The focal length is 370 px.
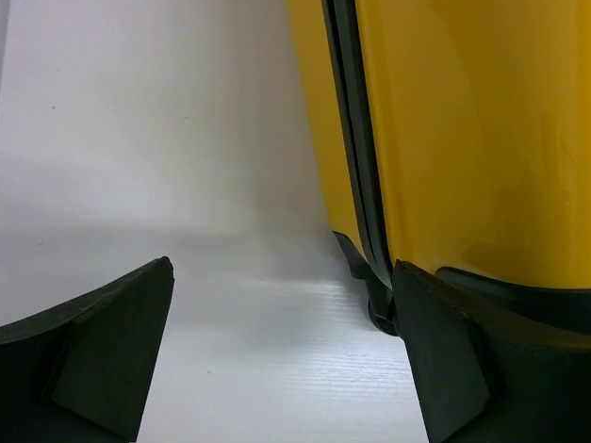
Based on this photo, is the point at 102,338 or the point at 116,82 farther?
the point at 116,82

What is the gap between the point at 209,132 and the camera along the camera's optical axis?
29.4 cm

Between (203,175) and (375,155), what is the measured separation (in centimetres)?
15.5

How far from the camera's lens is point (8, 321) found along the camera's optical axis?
0.885 ft

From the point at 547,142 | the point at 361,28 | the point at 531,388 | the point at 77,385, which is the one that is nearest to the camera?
the point at 531,388

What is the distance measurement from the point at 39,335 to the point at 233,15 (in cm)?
28.9

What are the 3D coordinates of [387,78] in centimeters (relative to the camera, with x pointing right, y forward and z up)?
(4.2, 16.8, 6.5)

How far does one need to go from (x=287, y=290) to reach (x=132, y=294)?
0.688 feet

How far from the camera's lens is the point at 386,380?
1.112 feet

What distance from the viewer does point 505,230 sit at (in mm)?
129

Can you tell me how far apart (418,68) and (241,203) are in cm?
18.6

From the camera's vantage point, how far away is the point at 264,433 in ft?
1.034

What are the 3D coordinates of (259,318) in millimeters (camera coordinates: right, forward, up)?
(-30, 310, -81)

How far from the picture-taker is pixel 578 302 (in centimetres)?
11.7

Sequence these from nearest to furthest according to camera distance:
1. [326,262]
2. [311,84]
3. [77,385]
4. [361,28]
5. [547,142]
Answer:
[77,385] → [547,142] → [361,28] → [311,84] → [326,262]

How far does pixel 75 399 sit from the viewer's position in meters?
0.084

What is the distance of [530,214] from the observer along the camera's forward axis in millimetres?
120

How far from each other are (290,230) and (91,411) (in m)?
0.230

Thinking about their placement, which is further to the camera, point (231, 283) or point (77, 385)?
point (231, 283)

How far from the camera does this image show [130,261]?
286 millimetres

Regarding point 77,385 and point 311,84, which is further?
point 311,84

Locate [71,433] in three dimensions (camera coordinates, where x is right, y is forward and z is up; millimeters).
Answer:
(-51, 83, -48)

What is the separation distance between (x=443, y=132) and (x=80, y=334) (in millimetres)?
139
